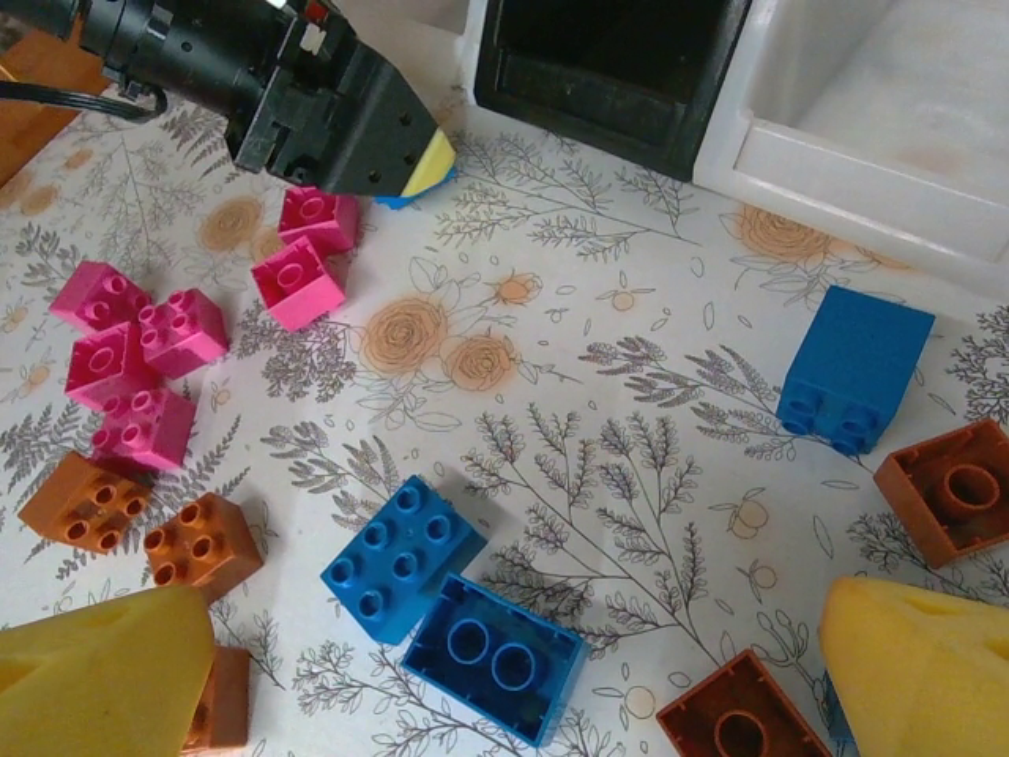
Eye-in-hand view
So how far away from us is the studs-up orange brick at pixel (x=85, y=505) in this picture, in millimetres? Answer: 246
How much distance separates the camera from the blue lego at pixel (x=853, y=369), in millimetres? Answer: 186
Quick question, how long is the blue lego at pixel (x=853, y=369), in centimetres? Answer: 4.7
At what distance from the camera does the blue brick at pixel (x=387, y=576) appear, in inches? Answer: 8.0
